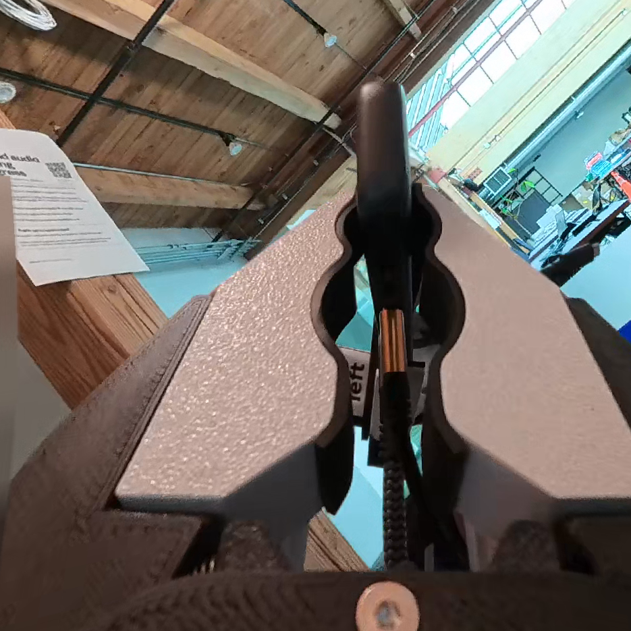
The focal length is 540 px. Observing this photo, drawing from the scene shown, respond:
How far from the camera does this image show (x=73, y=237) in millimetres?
1183

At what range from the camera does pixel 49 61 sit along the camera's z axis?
10.151 feet

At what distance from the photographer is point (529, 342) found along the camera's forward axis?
0.082 m

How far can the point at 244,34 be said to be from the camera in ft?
12.742

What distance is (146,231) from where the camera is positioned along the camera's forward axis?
16.743ft

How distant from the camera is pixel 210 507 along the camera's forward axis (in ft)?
0.226

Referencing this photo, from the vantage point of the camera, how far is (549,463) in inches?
2.64

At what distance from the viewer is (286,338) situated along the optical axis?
88mm

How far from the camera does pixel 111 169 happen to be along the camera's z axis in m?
4.305
